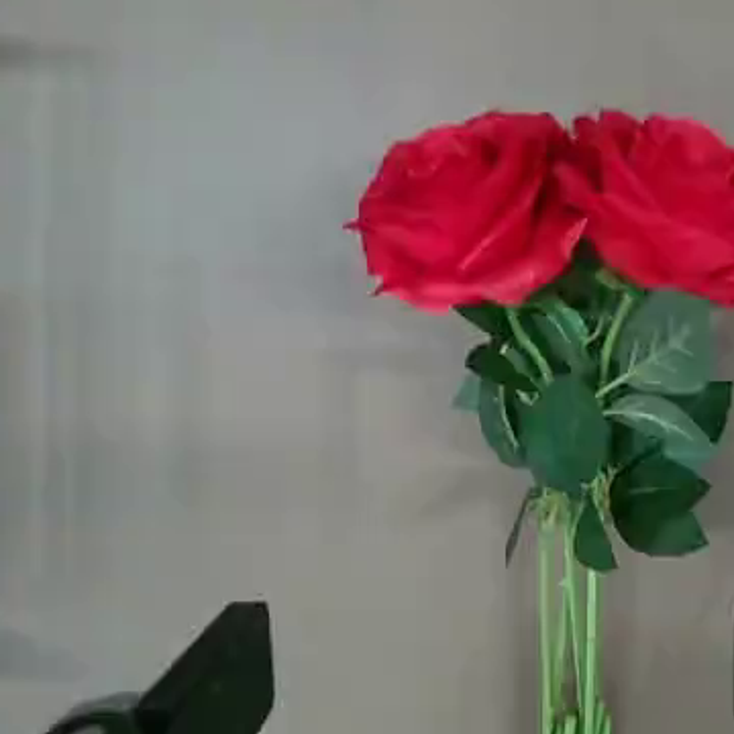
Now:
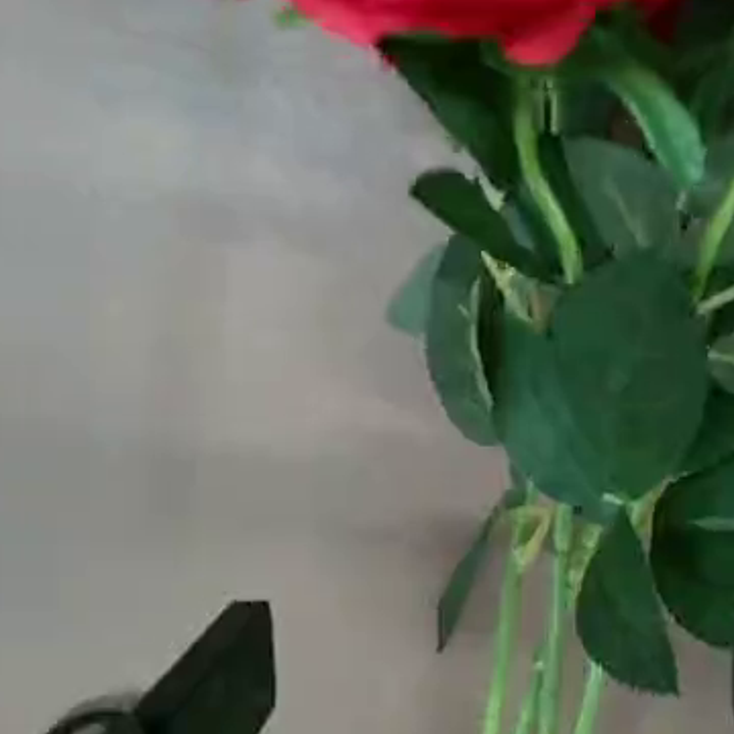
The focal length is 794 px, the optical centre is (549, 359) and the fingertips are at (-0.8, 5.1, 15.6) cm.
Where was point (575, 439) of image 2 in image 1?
[562, 459]
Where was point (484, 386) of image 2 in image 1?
[512, 437]
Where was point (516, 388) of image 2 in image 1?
[528, 437]
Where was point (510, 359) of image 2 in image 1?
[523, 424]
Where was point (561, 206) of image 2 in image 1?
[536, 347]
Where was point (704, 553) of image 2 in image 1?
[633, 506]
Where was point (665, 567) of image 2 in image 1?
[618, 516]
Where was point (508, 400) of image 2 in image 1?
[526, 443]
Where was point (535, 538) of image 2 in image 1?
[552, 513]
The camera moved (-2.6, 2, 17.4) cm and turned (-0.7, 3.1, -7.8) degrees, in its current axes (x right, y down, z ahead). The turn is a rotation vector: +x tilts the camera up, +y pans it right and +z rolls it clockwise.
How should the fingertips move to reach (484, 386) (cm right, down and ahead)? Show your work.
In image 1: (512, 437)
Lens distortion: small
Corrected for the turn = (512, 437) rotated by (0.7, -3.1, 7.8) degrees = (459, 419)
Disparity in y = 419 − 386 = 33 px
Pixels from centre = 419 − 359 = 60 px
Depth = (focal length × move down − pixels from centre × move ahead) / disparity = (794 × 2 − 60 × 17.4) / 33 = (1588 − 1044) / 33 = 544 / 33 = 16.5 cm
Right of the camera = (x − centre x) × depth / focal length = (484 − 549) × 16.5 / 794 = -1.4 cm
Down from the camera = (y − centre y) × depth / focal length = (386 − 359) × 16.5 / 794 = 0.6 cm
From the fingertips = (right, down, depth) − fingertips = (-1.4, 0.6, 16.5) − (-0.8, 5.1, 15.6) = (-0.6, -4.5, 0.9) cm
Between the fingers? no
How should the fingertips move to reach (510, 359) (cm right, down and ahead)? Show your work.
In image 1: (523, 424)
Lens distortion: small
Corrected for the turn = (523, 424) rotated by (0.7, -3.1, 7.8) degrees = (472, 407)
Disparity in y = 407 − 359 = 48 px
Pixels from centre = 407 − 359 = 48 px
Depth = (focal length × move down − pixels from centre × move ahead) / disparity = (794 × 2 − 48 × 17.4) / 48 = (1588 − 835.2) / 48 = 752.8 / 48 = 15.7 cm
Right of the camera = (x − centre x) × depth / focal length = (510 − 549) × 15.7 / 794 = -0.8 cm
Down from the camera = (y − centre y) × depth / focal length = (359 − 359) × 15.7 / 794 = 0.0 cm
From the fingertips = (right, down, depth) − fingertips = (-0.8, 0.0, 15.7) − (-0.8, 5.1, 15.6) = (0.0, -5.1, 0.1) cm
Between the fingers? no
